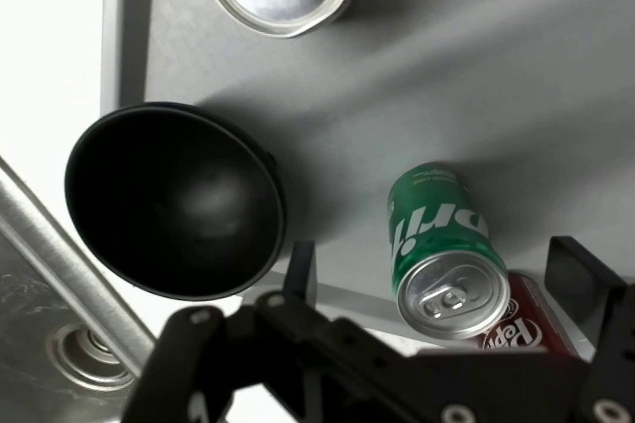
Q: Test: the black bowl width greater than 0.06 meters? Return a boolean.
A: true
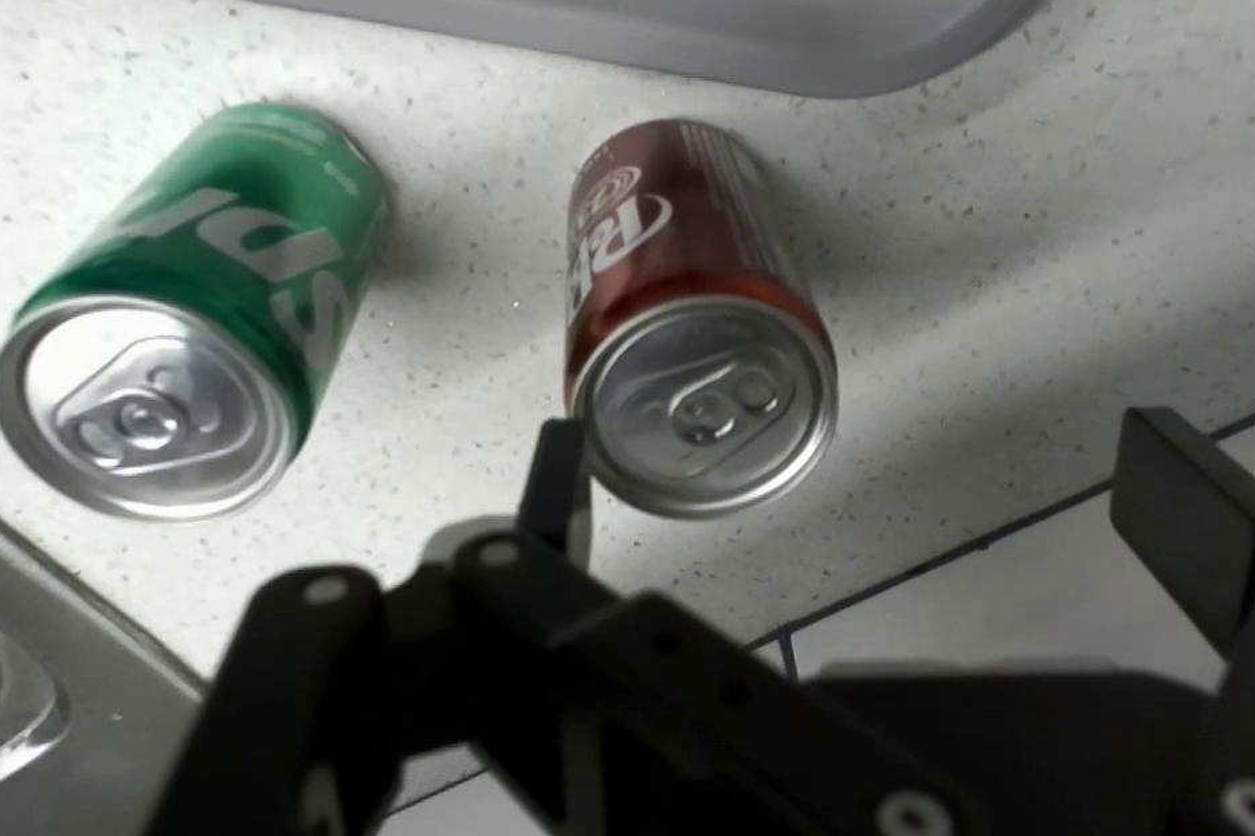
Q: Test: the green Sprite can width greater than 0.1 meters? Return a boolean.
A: false
